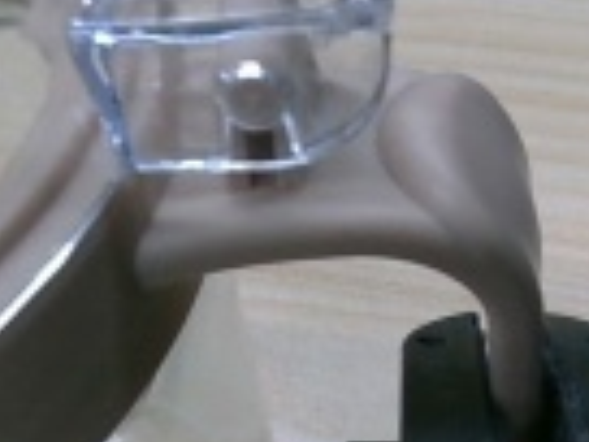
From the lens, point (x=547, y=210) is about 0.187 m away.
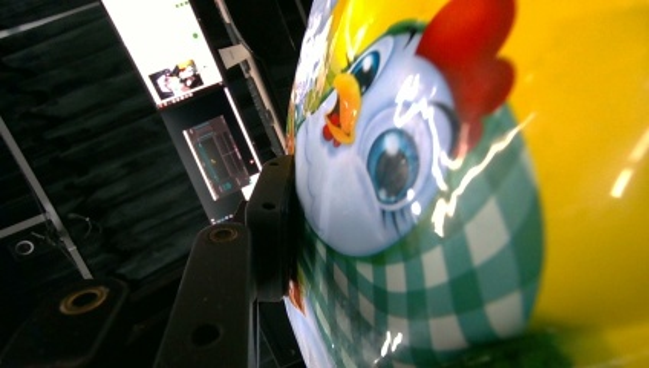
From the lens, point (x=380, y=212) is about 0.070 m away.
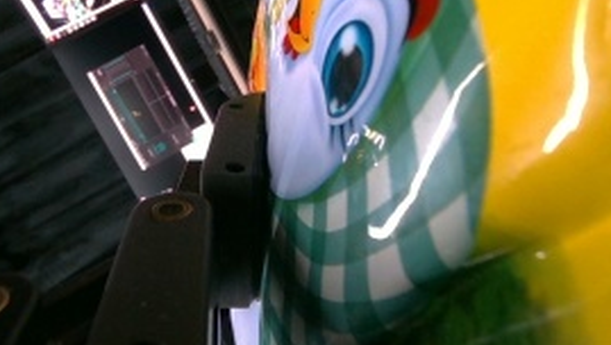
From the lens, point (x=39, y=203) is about 2.342 m away.
